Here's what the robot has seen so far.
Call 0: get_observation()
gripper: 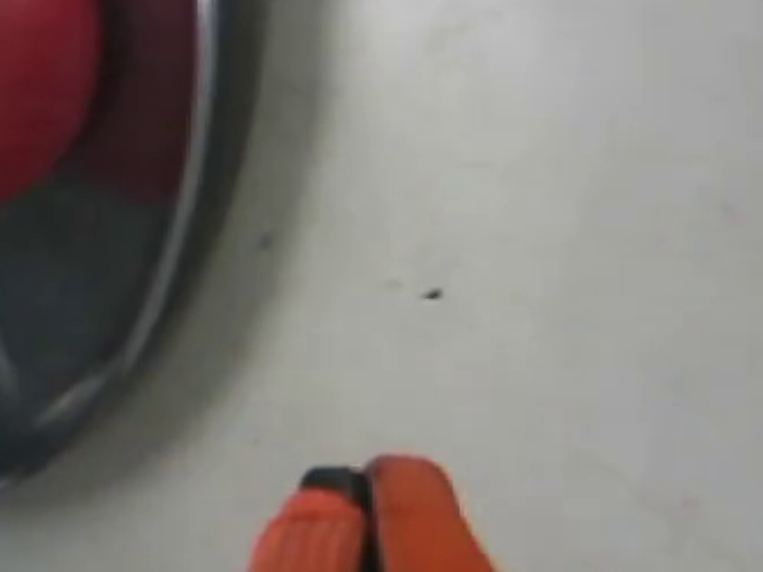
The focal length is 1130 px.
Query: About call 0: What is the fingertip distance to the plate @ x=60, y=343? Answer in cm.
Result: I'd put it at 15.2 centimetres.
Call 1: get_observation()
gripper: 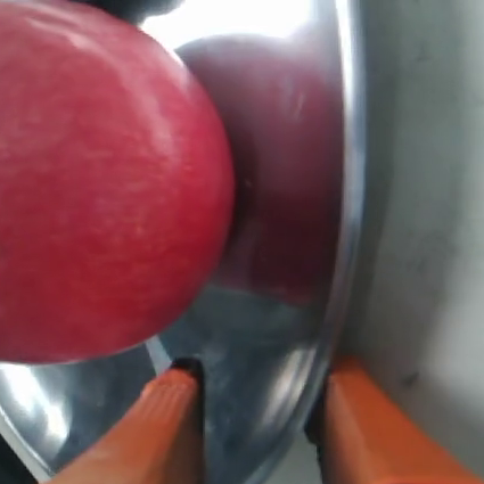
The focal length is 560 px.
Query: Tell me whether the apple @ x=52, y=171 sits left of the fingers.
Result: Yep.
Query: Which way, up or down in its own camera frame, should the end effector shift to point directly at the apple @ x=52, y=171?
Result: Up, in the image.
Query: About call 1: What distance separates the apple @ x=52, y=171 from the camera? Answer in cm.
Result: That's 9.8 centimetres.
